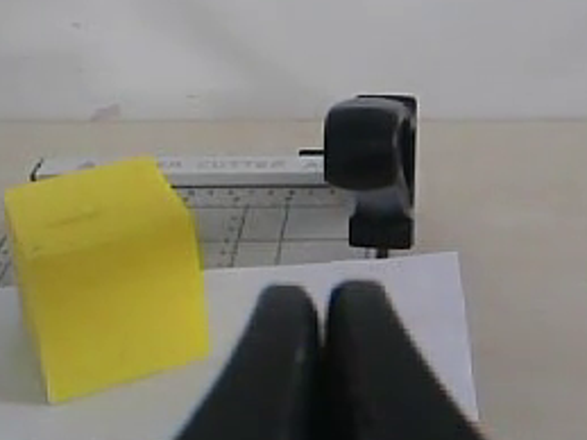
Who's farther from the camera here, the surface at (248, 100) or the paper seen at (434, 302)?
Comparing the paper seen at (434, 302) and the surface at (248, 100), the more distant object is the surface at (248, 100).
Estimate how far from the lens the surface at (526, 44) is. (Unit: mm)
The surface at (526, 44) appears at a camera distance of 661 mm.
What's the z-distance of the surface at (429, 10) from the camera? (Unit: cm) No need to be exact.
Along the camera's viewing axis, the surface at (429, 10) is 66 cm out.
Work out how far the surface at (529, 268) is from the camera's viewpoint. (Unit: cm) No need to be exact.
The estimated depth of the surface at (529, 268) from the camera is 55 cm.
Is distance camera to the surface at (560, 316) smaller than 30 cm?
No
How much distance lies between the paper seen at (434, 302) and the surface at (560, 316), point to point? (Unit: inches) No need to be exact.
As the crow flies, the paper seen at (434, 302) to the surface at (560, 316) is 3 in.
